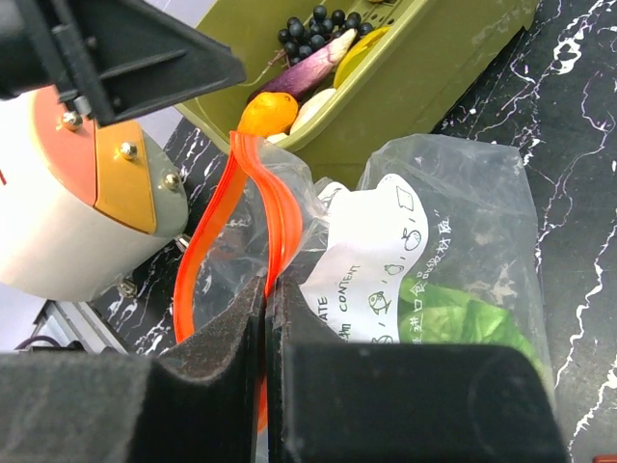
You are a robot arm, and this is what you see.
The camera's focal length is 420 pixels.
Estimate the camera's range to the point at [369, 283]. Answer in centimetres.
16.1 centimetres
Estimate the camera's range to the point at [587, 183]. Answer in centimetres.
36.7 centimetres
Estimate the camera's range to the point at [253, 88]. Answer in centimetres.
56.3 centimetres
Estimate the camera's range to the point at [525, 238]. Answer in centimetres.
35.7 centimetres
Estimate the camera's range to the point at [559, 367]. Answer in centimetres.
32.4 centimetres
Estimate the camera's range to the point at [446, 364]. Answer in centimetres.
3.4 centimetres
